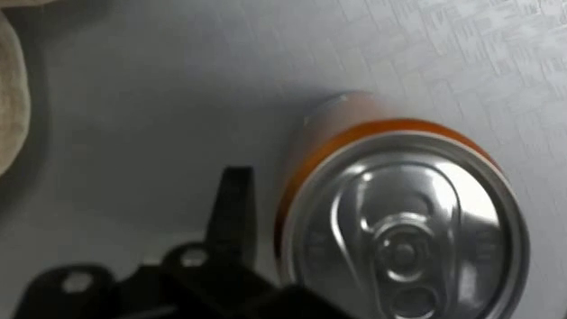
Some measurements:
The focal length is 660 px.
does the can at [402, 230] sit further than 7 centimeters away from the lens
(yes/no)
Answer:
yes
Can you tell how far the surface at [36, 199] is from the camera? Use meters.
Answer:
0.251 meters
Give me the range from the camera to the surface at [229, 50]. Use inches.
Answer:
9.4 inches
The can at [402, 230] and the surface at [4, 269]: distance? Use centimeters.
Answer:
17.6 centimeters
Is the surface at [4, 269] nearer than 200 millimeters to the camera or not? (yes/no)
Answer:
no
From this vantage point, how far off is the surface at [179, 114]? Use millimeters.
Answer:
244 millimeters
